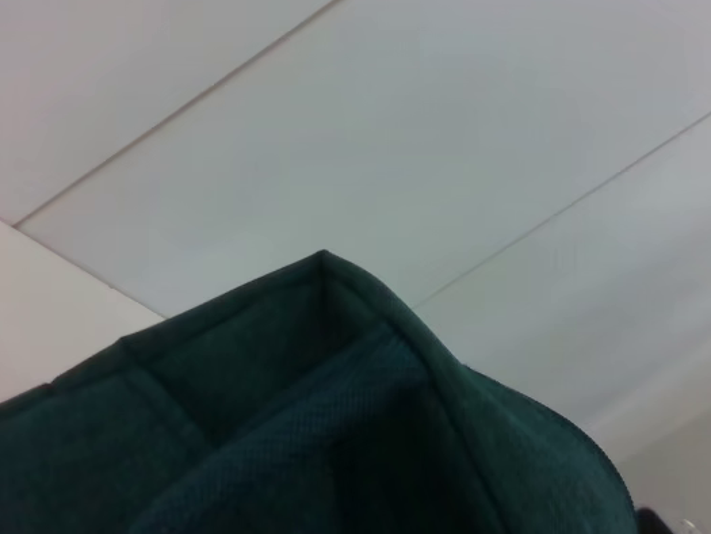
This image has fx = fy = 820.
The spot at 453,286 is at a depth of 797 mm.
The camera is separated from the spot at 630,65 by 647 mm.
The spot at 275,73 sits 506 mm from the camera.
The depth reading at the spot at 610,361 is 1155 mm.
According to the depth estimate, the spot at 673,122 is 742 mm from the camera.
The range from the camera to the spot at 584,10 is 576 mm.
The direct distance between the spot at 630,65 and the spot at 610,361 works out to 601 mm.
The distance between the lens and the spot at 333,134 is 567 mm.
